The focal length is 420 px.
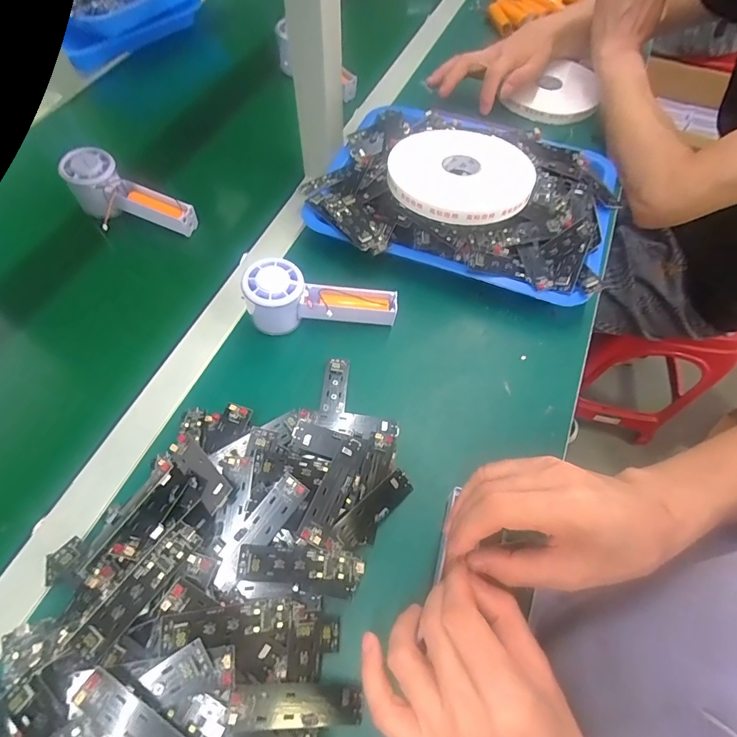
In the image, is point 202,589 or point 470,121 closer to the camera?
point 202,589

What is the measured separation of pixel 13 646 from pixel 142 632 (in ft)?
0.33

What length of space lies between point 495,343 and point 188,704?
385mm

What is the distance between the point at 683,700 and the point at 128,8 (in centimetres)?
103.0

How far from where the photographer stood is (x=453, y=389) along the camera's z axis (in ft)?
1.41

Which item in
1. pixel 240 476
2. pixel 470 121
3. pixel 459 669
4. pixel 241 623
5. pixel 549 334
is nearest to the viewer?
pixel 459 669

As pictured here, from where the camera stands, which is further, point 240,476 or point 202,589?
point 240,476

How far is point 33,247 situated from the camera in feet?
6.67

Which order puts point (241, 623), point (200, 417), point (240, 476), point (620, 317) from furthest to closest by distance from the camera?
point (620, 317), point (200, 417), point (240, 476), point (241, 623)

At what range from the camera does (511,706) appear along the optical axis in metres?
0.21

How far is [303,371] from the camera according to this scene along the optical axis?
451mm

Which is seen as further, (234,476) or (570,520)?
(234,476)

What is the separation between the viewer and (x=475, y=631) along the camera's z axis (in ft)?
0.76

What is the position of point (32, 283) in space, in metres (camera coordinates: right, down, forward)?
(-1.635, -0.412, 2.056)

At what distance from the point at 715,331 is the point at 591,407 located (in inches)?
14.16

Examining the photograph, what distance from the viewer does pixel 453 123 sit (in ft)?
1.85

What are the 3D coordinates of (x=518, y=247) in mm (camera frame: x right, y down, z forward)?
(157, -127, 443)

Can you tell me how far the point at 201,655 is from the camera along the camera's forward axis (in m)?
0.26

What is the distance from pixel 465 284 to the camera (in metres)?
0.45

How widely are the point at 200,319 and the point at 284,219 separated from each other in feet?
0.50

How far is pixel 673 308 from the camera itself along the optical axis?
0.75 metres

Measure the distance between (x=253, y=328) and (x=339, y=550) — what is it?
0.772 ft

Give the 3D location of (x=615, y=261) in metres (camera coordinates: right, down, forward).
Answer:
(0.443, -0.192, 0.759)
